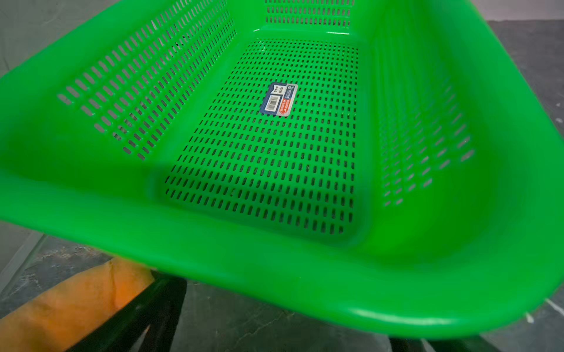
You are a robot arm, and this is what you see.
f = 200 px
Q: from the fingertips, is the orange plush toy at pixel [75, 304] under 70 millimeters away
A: no
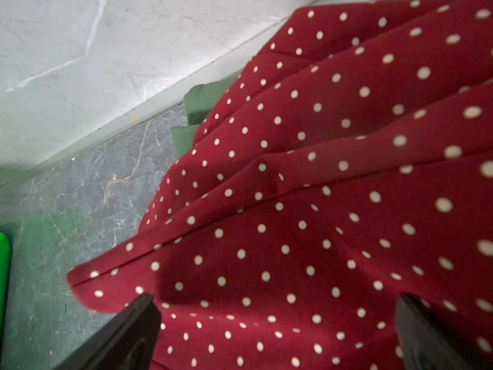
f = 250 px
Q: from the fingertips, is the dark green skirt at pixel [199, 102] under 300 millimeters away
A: yes
